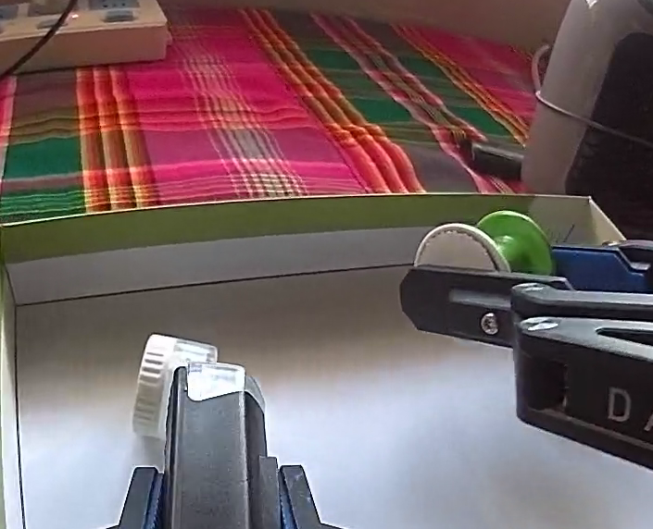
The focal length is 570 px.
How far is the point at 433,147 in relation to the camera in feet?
1.03

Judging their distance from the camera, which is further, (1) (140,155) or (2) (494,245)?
(1) (140,155)

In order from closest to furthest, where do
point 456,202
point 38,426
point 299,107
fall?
point 38,426 < point 456,202 < point 299,107

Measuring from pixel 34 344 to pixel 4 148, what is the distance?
0.13 m

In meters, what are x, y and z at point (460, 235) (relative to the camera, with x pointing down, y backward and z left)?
(-0.009, -0.157, -0.038)

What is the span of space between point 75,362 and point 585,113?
237 mm

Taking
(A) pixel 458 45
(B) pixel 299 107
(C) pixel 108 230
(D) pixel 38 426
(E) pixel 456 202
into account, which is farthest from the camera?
(A) pixel 458 45

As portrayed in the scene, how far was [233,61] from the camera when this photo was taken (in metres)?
0.35

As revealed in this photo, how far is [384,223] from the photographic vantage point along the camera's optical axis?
0.21 m

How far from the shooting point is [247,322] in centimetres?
18.5

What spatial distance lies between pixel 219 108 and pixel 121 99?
52mm

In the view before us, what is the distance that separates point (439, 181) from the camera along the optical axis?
0.29 meters

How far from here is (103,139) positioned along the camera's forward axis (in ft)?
0.82

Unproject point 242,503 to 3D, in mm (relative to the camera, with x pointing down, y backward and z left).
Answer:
(42, -94, 14)

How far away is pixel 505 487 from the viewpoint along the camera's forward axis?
0.16 m

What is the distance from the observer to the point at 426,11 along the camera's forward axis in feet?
1.64

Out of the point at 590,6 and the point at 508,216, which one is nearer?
the point at 508,216

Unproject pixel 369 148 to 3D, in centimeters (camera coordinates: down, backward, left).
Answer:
(-6.0, -29.1, -2.3)

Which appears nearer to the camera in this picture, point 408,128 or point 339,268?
point 339,268

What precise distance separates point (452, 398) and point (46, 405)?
0.418 feet

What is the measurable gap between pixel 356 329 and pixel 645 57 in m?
0.18

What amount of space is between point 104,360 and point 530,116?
14.01 inches

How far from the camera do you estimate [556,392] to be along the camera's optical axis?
0.10 meters
